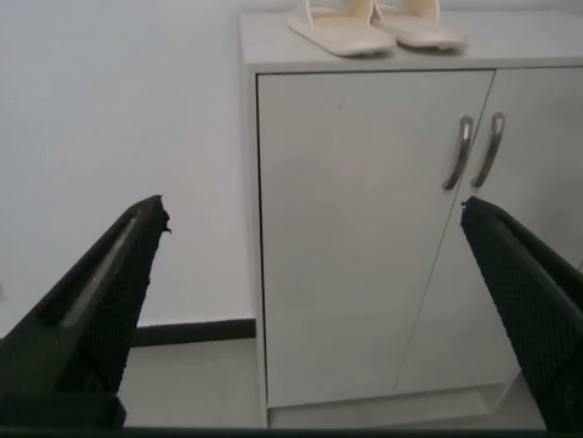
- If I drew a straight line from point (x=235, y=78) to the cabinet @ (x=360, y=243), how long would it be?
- 32 cm.
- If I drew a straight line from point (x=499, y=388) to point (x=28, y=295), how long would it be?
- 96 cm.
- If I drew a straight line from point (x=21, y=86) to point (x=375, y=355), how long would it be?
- 68 cm.
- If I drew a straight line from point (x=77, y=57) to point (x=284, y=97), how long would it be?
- 38 cm.
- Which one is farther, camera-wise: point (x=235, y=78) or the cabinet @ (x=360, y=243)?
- Point (x=235, y=78).
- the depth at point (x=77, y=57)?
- 56 cm.
